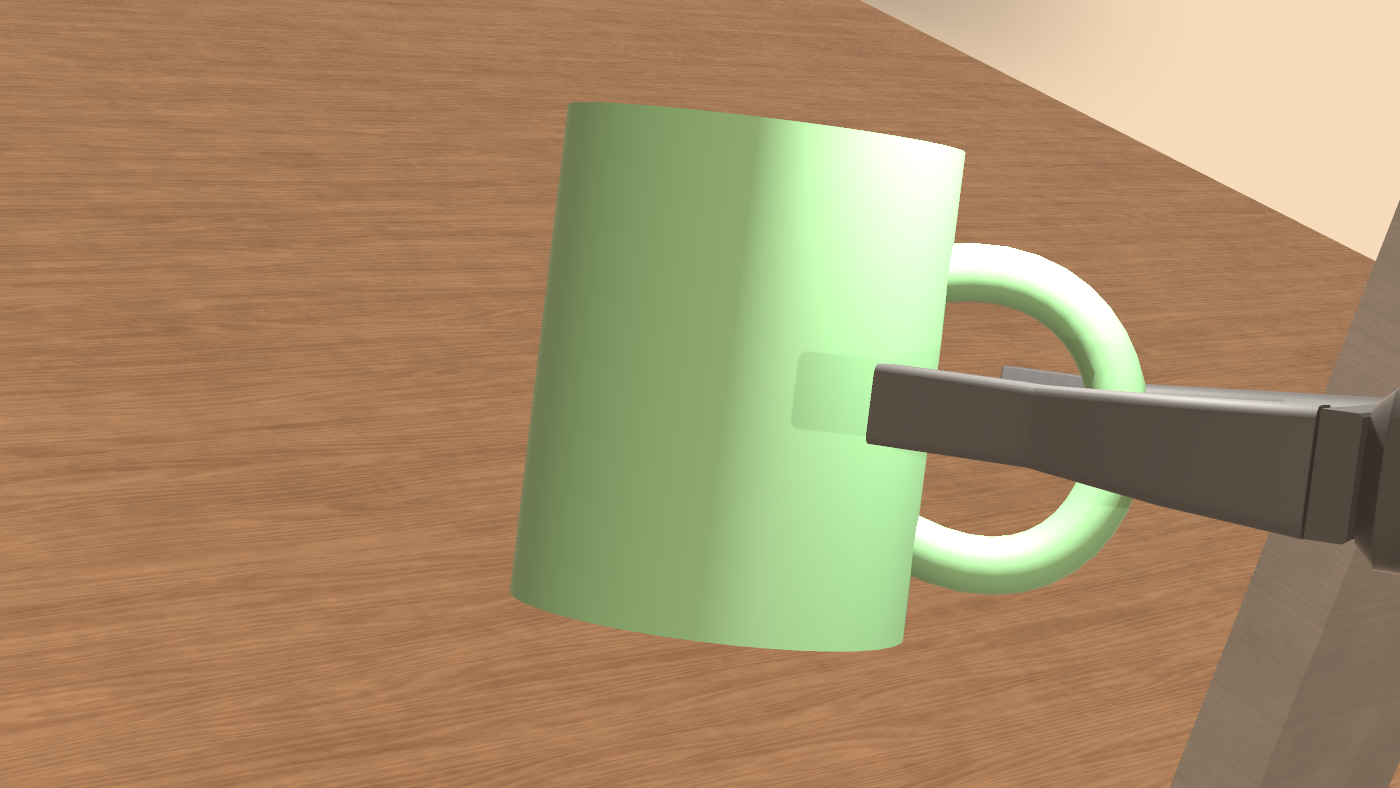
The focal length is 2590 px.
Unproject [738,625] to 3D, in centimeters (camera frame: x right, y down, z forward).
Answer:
(0.6, 3.7, 41.1)

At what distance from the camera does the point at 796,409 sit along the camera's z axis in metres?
0.41

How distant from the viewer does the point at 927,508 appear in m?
3.18

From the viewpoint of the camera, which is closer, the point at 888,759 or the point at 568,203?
the point at 568,203

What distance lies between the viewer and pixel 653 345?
1.349ft

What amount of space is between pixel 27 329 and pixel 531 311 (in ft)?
2.41

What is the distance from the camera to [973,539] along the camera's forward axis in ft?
1.44

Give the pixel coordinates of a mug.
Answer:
(763, 382)

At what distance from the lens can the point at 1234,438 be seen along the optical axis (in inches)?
13.76

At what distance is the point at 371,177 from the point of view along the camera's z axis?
3763 millimetres

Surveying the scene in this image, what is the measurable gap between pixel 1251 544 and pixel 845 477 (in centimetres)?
303.9

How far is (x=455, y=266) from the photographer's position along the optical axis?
3.51 metres

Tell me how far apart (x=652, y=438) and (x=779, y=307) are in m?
0.03

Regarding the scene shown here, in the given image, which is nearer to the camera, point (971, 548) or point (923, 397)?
point (923, 397)

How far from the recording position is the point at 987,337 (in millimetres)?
3859

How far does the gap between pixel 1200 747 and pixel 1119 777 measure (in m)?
1.28

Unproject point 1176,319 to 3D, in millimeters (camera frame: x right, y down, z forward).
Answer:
(775, -121, 4211)

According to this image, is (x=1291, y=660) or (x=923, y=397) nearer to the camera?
(x=923, y=397)
